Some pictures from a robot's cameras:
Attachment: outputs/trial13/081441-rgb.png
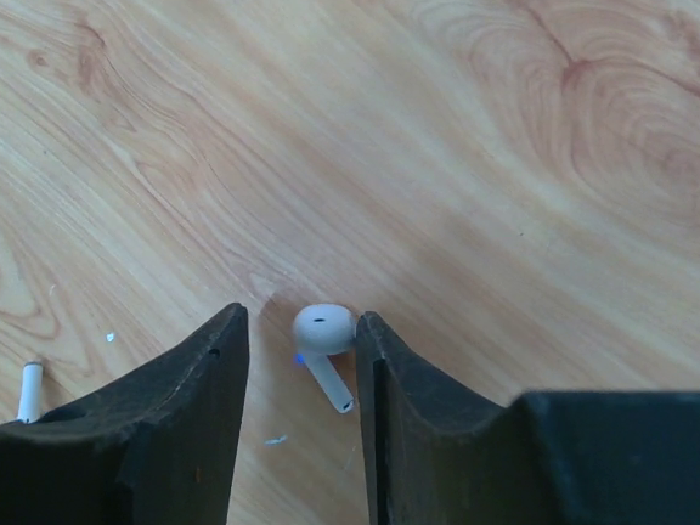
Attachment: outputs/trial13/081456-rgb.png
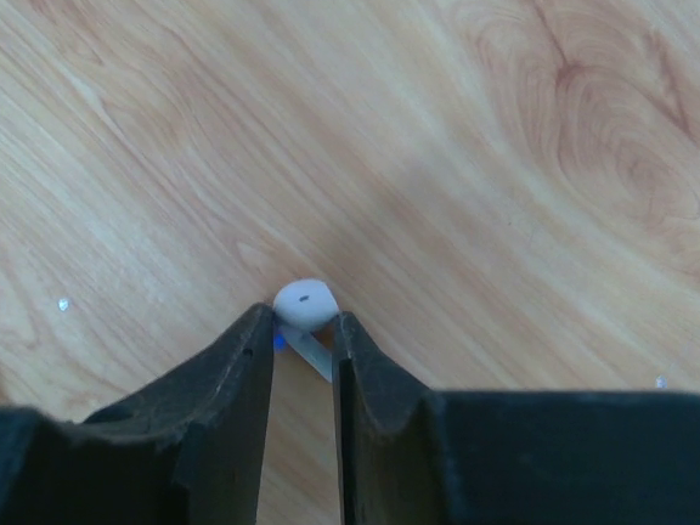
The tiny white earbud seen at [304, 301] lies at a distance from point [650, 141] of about 12.0 centimetres.
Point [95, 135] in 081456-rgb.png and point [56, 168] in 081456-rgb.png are 1.4 centimetres apart.
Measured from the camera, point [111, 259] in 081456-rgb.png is 14.6 centimetres away.
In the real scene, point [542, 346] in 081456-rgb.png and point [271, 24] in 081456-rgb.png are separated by 12.7 centimetres, point to point.
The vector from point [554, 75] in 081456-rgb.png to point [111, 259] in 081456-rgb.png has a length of 14.4 centimetres.
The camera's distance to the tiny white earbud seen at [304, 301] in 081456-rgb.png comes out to 14.8 centimetres.
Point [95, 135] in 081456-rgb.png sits 14.4 centimetres from the camera.
